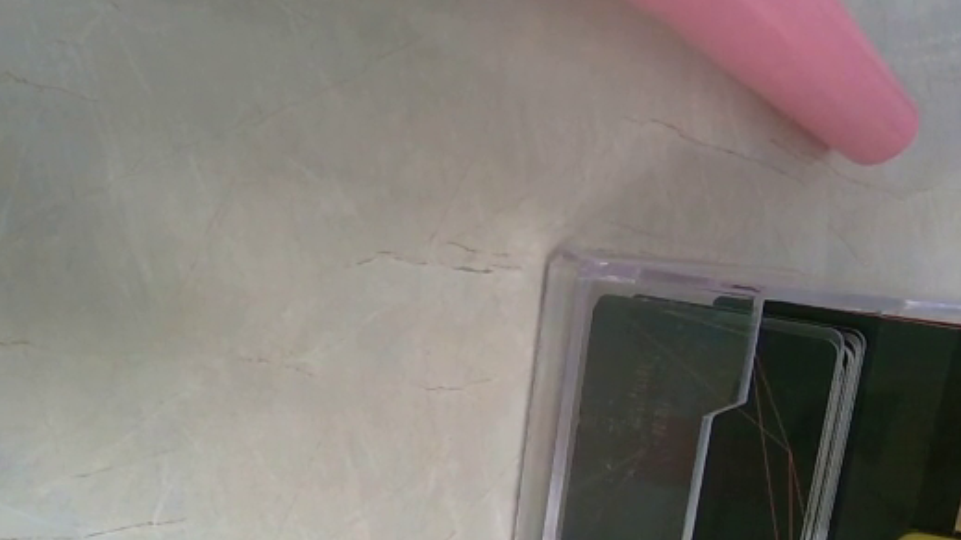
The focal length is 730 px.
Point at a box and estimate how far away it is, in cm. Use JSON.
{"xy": [739, 433], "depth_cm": 15.6}
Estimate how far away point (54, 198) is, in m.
0.117
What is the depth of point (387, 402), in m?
0.157
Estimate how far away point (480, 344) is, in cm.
16.6
